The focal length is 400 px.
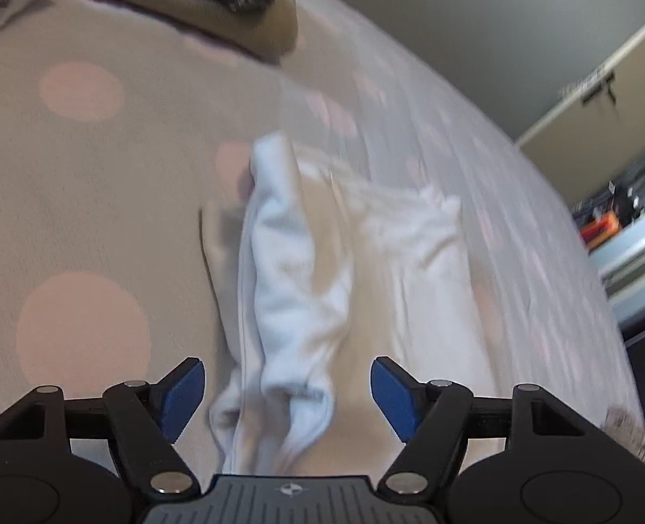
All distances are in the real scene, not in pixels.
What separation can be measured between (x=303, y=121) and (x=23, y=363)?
330 mm

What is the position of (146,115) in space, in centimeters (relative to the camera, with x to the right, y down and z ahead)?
(-12.7, -10.9, 25.9)

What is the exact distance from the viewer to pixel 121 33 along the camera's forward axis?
28.8 centimetres

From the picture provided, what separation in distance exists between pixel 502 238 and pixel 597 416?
1.202ft

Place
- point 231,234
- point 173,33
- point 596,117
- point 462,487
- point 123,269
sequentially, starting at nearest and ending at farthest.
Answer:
point 462,487 < point 123,269 < point 231,234 < point 173,33 < point 596,117

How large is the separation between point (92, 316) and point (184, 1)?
0.328 metres

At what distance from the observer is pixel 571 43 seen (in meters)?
1.484

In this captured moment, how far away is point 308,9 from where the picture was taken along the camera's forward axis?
0.636m

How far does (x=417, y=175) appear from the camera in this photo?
1.595ft

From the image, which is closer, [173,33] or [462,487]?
[462,487]

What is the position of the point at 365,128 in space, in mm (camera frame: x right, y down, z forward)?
(54, -163, 468)

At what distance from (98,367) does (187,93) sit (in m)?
0.236

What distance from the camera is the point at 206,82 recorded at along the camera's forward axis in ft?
1.053

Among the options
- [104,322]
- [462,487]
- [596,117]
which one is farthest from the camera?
[596,117]

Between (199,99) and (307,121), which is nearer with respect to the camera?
(199,99)

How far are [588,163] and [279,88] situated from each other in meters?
2.217

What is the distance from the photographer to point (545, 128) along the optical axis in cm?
174.1

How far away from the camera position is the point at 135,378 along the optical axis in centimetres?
17.1

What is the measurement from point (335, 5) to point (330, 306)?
85.7 cm

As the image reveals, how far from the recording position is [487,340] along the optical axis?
1.283 ft

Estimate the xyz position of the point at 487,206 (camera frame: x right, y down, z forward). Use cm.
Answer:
(27.3, -9.2, 61.4)

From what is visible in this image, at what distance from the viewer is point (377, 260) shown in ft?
0.998

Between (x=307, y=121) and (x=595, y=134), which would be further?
(x=595, y=134)
